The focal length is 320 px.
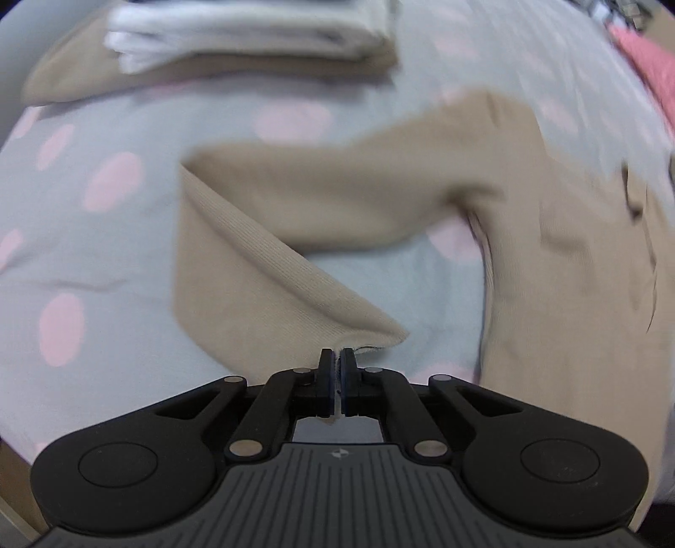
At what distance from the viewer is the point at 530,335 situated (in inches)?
8.54

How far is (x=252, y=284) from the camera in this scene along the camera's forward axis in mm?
196

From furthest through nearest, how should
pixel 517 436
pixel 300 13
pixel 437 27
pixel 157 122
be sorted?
1. pixel 437 27
2. pixel 157 122
3. pixel 300 13
4. pixel 517 436

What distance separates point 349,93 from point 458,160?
129 millimetres

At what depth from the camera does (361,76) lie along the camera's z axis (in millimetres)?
285

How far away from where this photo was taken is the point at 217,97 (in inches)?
10.41

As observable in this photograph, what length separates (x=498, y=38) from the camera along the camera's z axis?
1.224 feet

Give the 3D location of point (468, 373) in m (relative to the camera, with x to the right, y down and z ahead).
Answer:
(0.096, 0.070, 0.211)

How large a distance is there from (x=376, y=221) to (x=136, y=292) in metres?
0.194

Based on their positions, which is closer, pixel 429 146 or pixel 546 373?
pixel 546 373

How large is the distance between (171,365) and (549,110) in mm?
530

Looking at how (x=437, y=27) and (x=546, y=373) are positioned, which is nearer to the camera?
(x=546, y=373)

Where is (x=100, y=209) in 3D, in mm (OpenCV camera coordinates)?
(-222, -65, 224)

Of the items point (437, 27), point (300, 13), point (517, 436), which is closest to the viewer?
point (517, 436)

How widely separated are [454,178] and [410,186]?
0.043m

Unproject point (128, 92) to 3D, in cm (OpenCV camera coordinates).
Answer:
(-25.8, -22.8, 26.7)

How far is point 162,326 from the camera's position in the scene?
0.204 m

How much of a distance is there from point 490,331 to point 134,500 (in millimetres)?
238

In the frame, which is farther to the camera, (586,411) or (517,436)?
(586,411)

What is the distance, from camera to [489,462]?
51 mm

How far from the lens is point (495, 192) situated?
0.801 feet

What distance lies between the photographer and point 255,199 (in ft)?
0.697

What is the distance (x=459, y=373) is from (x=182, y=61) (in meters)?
0.417
